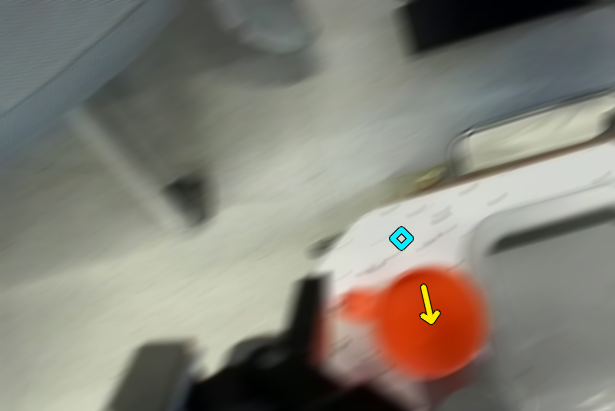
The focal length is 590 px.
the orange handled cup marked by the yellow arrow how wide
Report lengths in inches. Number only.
2

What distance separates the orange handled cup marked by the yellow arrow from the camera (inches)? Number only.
12

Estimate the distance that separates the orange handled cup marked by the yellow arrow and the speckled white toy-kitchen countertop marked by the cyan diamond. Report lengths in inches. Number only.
2

